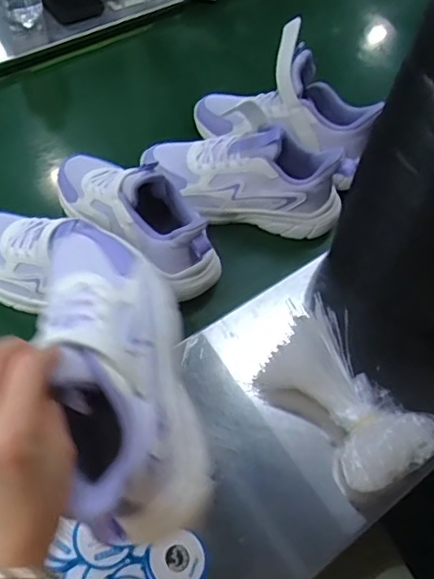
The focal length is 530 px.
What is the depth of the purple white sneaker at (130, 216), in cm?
60.6
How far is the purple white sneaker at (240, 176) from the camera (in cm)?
64.9
